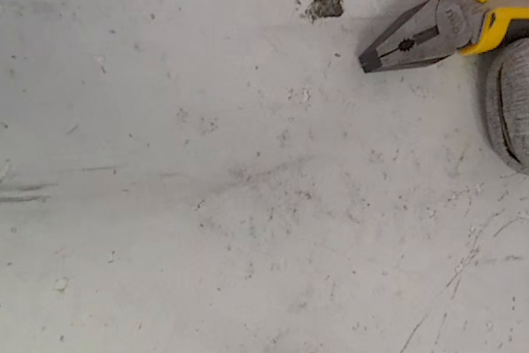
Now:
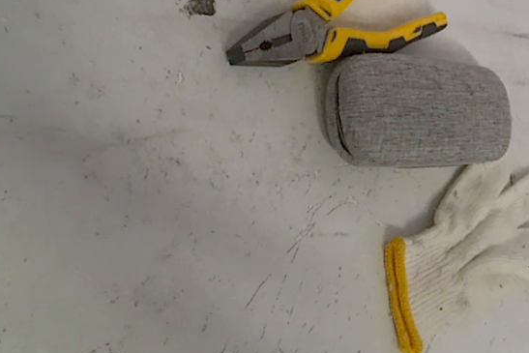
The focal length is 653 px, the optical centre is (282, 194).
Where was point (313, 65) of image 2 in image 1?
[468, 58]
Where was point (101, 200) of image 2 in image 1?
[220, 250]
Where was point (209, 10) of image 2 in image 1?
[336, 10]
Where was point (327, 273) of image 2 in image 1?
[497, 306]
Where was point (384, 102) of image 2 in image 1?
out of view
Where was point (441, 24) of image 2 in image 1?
out of view
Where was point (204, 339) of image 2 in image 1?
out of view
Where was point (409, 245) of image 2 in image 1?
out of view
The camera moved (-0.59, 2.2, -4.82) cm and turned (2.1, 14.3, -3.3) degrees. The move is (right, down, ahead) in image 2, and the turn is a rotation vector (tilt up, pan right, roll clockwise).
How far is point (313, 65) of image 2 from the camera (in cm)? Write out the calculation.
Same point in image 1: (468, 58)
Lens distortion: small, but non-square pixels can throw off triangulation
Depth ≈ 35.9 cm
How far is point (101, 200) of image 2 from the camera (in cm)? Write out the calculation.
Same point in image 1: (220, 250)
Lens distortion: small
Without the rotation = (220, 250) rotated by (-2.1, -14.3, 3.3) degrees = (43, 269)
Parallax in y = 269 - 200 = 69 px
Pixels from centre = 269 - 194 = 75 px
Depth = (focal length · move down - pixels from centre · move ahead) / parallax = (653 · 2.2 - 75 · (-4.82)) / 69 = (1436.6 - (-361.5)) / 69 = 1798.1 / 69 = 26.1 cm
